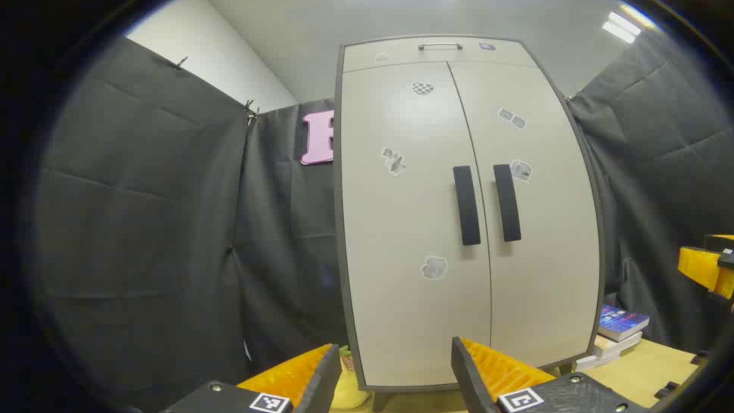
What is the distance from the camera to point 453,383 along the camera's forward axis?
0.37 m

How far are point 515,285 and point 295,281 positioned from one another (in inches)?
36.24

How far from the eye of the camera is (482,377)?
0.08m

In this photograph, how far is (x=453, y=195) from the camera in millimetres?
439

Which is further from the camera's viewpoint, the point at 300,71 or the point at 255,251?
the point at 300,71

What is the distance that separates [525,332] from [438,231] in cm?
31.2

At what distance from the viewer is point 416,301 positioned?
422 millimetres

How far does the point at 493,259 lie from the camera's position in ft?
1.31

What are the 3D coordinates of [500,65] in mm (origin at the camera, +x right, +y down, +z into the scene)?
(338, -442, 471)

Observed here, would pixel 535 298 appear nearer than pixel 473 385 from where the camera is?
No

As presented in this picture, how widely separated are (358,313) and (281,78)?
10.086 ft

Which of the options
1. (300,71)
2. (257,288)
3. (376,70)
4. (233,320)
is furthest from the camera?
(300,71)

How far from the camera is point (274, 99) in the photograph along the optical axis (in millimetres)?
2324

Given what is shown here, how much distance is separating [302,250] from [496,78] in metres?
1.03

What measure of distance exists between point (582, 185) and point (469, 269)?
334 mm

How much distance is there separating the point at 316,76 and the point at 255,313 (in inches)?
111.60

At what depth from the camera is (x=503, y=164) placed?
38.9 centimetres

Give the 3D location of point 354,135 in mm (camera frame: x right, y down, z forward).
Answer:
(-31, -180, 515)

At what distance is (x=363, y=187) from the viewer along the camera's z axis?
1.594 feet

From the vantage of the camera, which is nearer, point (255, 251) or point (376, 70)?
point (376, 70)

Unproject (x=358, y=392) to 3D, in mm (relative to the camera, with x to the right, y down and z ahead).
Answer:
(-41, 568, 475)

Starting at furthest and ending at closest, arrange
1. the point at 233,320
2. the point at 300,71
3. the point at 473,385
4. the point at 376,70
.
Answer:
the point at 300,71 > the point at 233,320 > the point at 376,70 > the point at 473,385

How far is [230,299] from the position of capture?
2.924 ft
